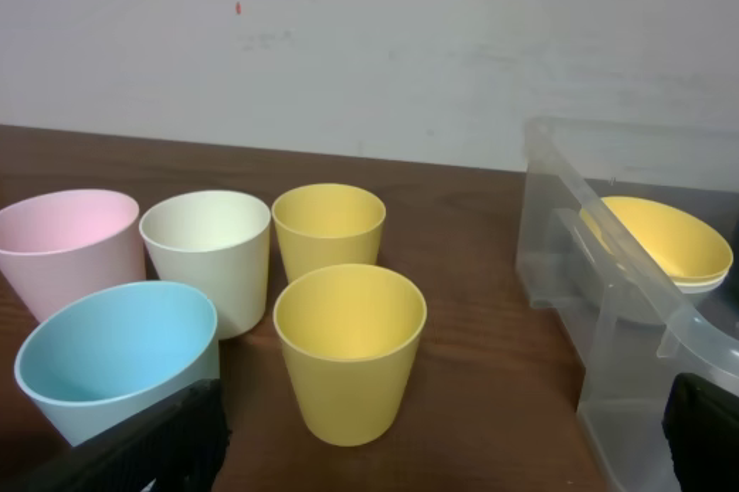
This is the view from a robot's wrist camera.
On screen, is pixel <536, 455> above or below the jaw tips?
In the photo, pixel <536, 455> is below the jaw tips.

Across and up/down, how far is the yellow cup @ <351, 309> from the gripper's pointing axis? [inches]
The alignment correction needed for the yellow cup @ <351, 309> in the gripper's own frame is 2.0 in left and 3.4 in down.

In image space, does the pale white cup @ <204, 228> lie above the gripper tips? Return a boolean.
True.

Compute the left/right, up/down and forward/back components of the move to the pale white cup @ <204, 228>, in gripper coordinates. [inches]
Move 6.5 in left, 2.6 in down and 8.8 in forward.

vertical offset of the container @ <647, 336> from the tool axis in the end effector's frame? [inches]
The up/down move of the end effector in its own frame that lines it up with the container @ <647, 336> is 2.4 in down.

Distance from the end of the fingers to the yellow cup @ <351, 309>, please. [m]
Close to 0.184 m.

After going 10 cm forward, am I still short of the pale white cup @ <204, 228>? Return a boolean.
true

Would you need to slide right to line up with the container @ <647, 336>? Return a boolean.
true

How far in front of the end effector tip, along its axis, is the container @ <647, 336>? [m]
Roughly 0.098 m ahead of the tips.

